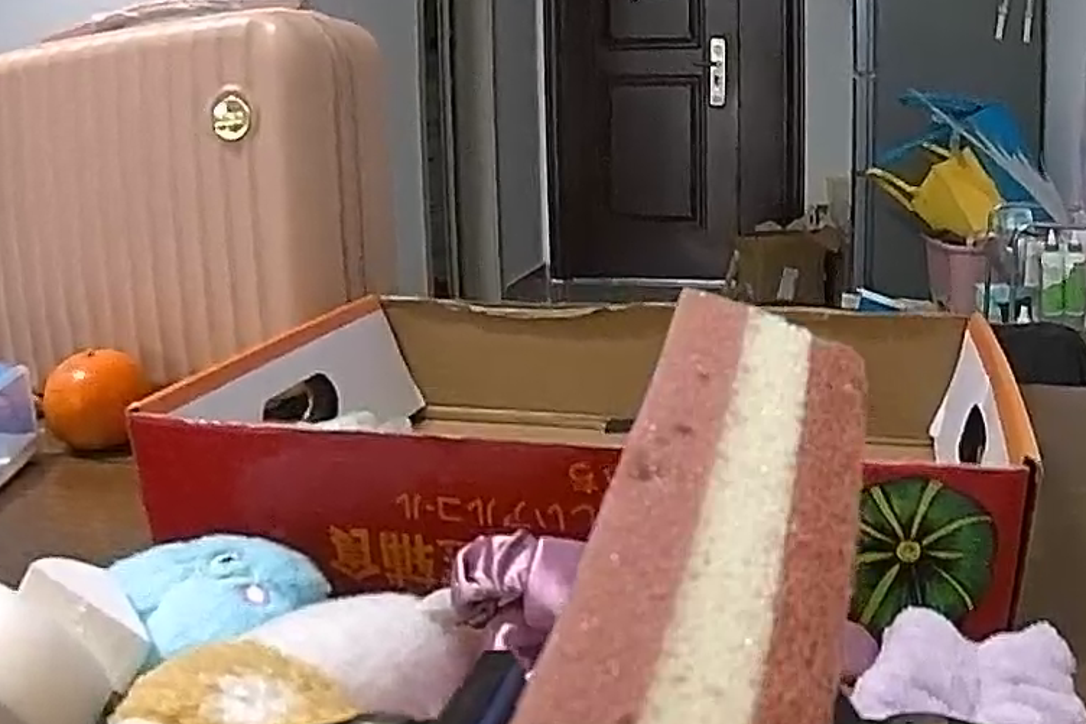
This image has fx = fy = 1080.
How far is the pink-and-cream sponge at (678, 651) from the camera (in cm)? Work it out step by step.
Real size ≈ 2.8 cm
Edge pixels: (559, 622), (835, 691)
Size in pixels = √((835 - 559)² + (691 - 622)²) = 284 px
Distance = focal length × real size / size in pixels = 1080 × 2.8 / 284 = 10.6 cm
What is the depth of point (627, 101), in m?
4.784
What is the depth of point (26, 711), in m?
0.253
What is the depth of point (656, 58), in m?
4.703
